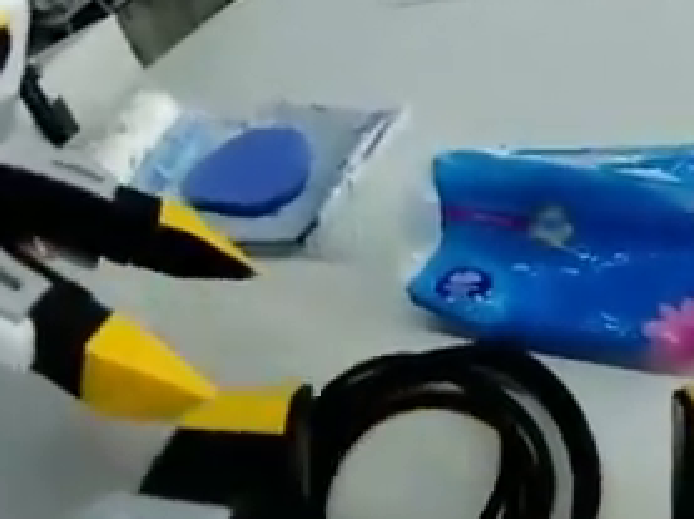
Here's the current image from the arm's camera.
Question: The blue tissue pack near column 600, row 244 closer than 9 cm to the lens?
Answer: no

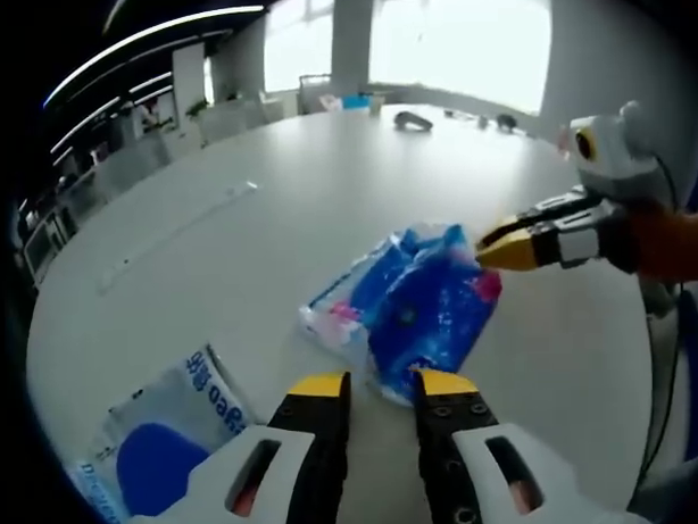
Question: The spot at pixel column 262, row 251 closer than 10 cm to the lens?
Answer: no

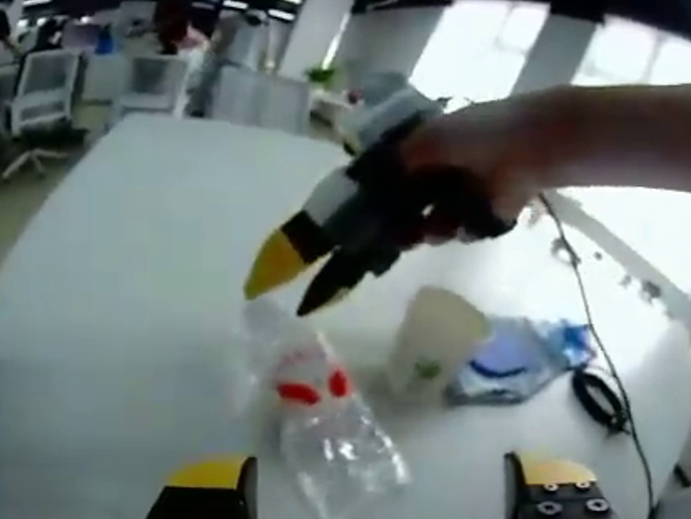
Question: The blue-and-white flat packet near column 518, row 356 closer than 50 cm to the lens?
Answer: yes

